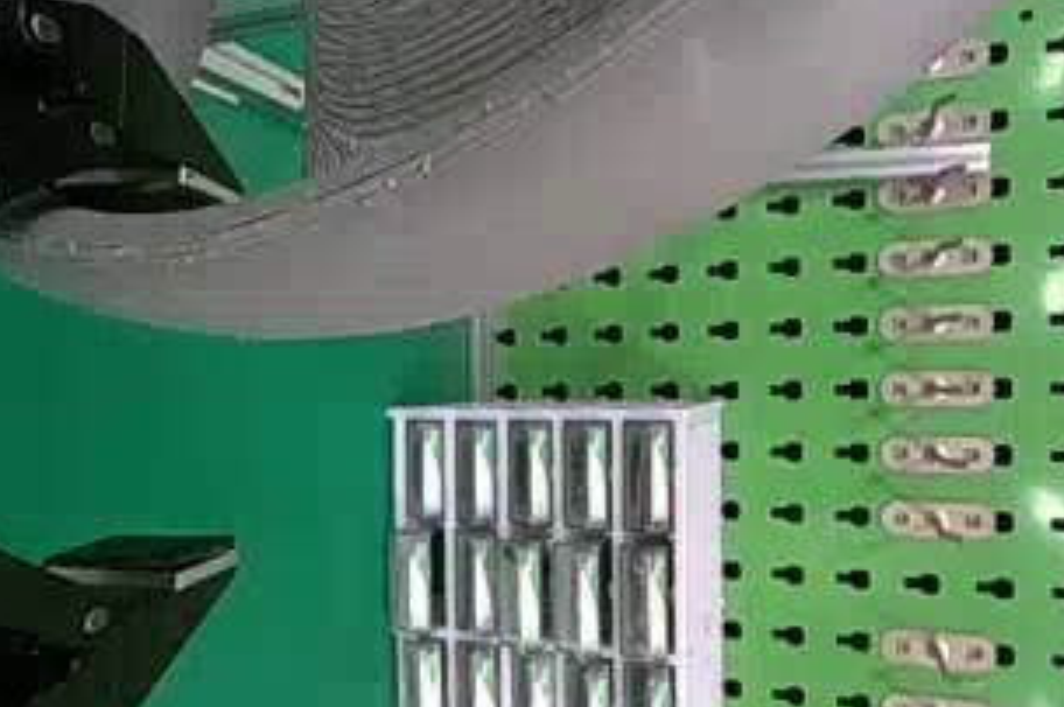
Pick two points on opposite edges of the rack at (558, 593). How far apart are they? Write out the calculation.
Real size ≈ 24.7 cm
Opposite edges: (390, 598), (719, 598)
Apparent size = 719 − 390 = 329 px
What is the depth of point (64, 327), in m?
0.331
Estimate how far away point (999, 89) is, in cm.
55.2
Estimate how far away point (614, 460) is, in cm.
50.0
